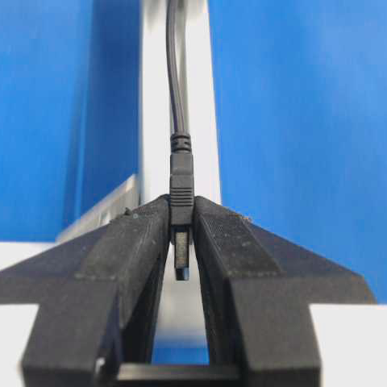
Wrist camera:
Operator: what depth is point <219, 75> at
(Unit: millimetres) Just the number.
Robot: 252
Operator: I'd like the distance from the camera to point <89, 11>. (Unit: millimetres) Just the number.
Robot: 254
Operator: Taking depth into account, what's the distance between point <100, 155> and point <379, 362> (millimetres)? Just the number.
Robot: 174
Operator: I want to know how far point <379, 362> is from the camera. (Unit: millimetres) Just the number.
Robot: 62
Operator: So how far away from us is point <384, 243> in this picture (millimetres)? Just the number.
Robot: 228
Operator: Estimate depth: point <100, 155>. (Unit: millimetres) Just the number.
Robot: 221
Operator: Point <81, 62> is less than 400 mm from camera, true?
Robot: yes
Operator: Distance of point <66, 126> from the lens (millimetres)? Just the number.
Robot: 224
